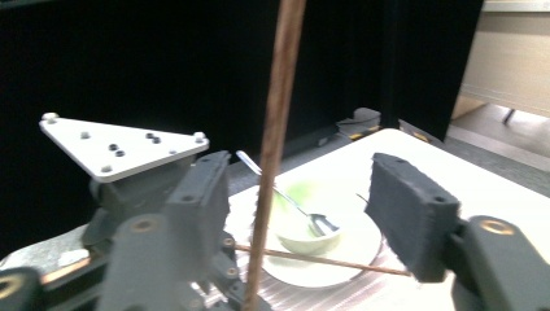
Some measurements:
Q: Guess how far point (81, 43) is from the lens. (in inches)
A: 39.6
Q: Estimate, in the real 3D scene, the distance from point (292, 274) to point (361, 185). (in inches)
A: 8.2
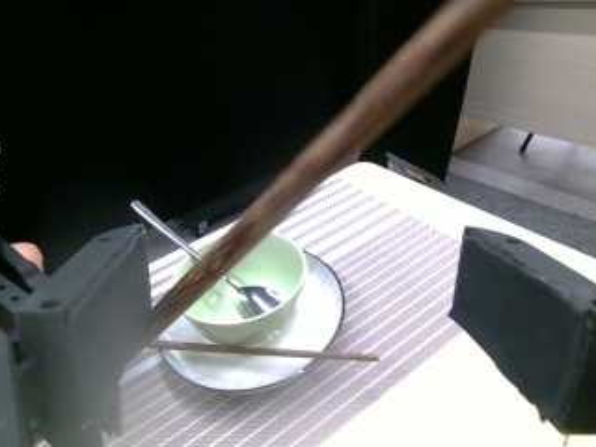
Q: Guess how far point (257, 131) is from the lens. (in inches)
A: 62.3
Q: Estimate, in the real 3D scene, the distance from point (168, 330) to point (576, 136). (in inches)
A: 60.9
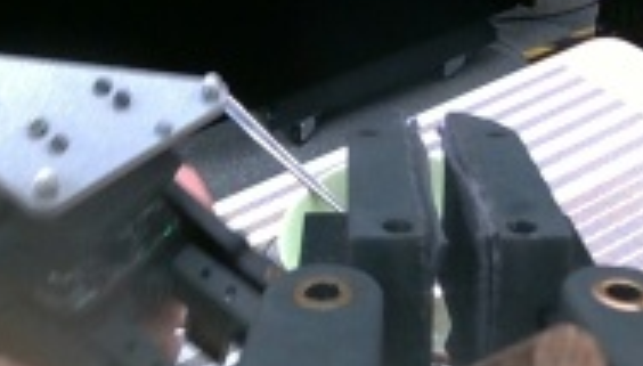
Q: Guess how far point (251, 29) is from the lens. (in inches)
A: 59.0
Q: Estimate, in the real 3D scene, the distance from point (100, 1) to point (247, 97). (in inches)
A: 14.7
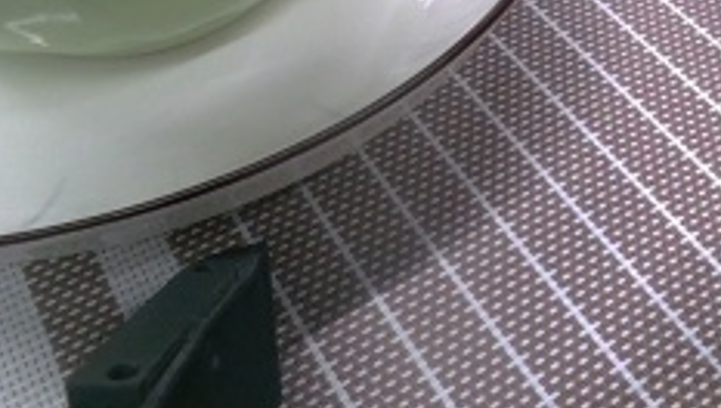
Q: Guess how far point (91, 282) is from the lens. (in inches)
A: 4.7
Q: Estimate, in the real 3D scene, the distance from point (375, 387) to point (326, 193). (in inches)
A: 1.5
